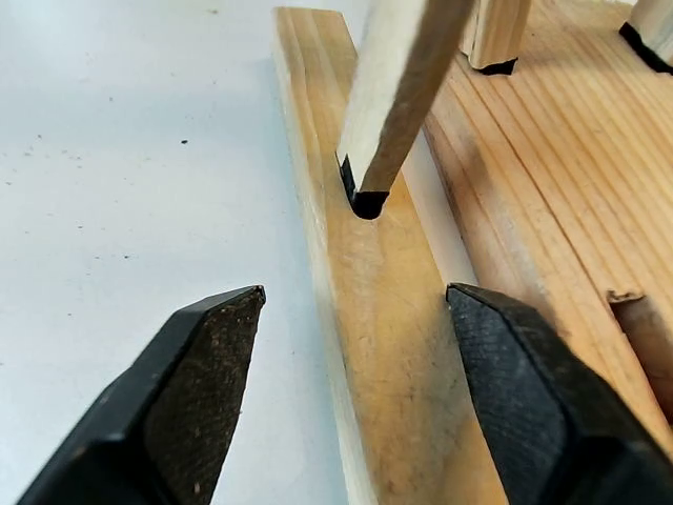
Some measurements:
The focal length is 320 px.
Operator: In three-dimensional space, how far apart are the short bar at (394, 95) and the leg at (358, 274)? Report lengths in metres.
Robot: 0.048 m
Operator: How far away from the viewer does the point at (136, 173) sit? Report lengths in metres.
Robot: 0.132 m
Operator: closer to camera: the short bar at (394, 95) or the leg at (358, 274)?
Robot: the short bar
Operator: If you stretched a string from the point at (453, 230) straight to the point at (369, 251), how long would it be? Report lengths in metres.
Robot: 0.052 m
Operator: Camera distance of the point at (369, 251)? Report lengths in metres.
Robot: 0.100 m
Operator: How far away does the point at (203, 459) sit from the point where this was shot? Report lengths in metres.
Robot: 0.063 m
Operator: Which is the more faraway one, the point at (453, 230) or the point at (221, 406)?
Robot: the point at (453, 230)
Operator: camera to the point at (160, 281) longer than camera to the point at (558, 59)? Return a boolean.
Robot: false
